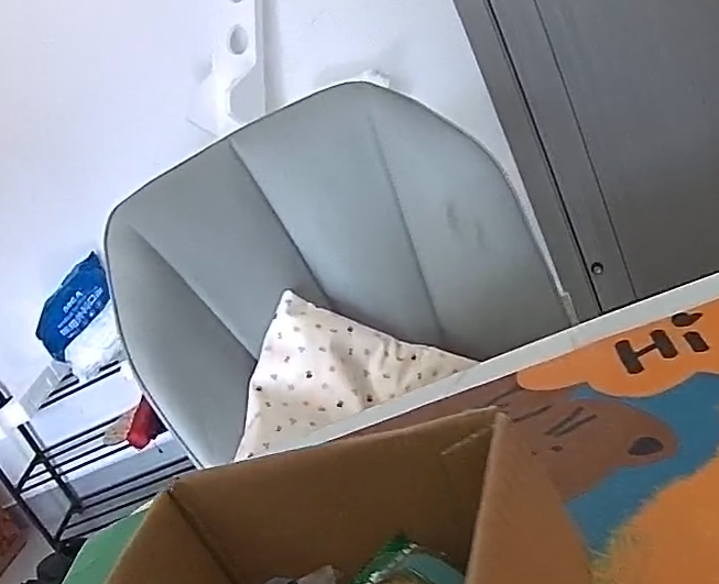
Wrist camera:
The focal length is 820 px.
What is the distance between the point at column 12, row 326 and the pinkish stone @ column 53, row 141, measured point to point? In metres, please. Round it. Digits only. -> pinkish stone not visible
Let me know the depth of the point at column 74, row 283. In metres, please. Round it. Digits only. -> 2.0
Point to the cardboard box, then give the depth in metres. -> column 509, row 547, 0.2 m
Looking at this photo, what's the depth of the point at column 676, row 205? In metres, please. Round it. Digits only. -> 1.8
